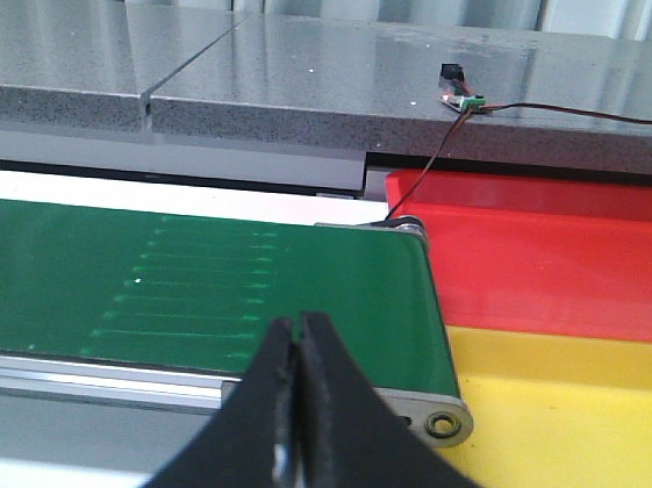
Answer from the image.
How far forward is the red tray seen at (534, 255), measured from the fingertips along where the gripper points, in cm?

36.8 centimetres

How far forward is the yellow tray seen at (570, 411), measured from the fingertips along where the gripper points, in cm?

18.3 centimetres

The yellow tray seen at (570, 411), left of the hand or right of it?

right

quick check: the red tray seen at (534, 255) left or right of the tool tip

right

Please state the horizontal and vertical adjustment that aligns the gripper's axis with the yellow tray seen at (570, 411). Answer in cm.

right by 16.1 centimetres; down by 16.6 centimetres

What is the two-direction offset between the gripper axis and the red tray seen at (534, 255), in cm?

right by 20.9 centimetres; down by 15.2 centimetres

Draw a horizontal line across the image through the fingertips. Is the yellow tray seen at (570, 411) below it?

yes

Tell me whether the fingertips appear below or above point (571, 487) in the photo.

above

